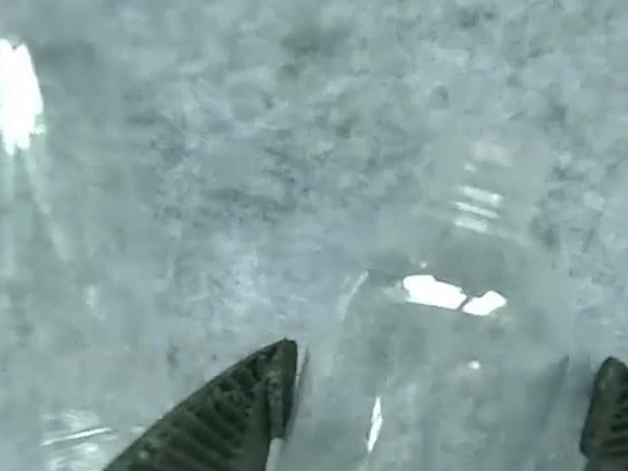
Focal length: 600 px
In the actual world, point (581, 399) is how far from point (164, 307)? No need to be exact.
4 inches
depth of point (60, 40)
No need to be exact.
5 inches
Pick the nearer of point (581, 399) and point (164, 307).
point (581, 399)
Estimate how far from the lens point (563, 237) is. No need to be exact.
4 inches
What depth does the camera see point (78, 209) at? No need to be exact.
6 inches
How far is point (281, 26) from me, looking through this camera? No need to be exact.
5 inches
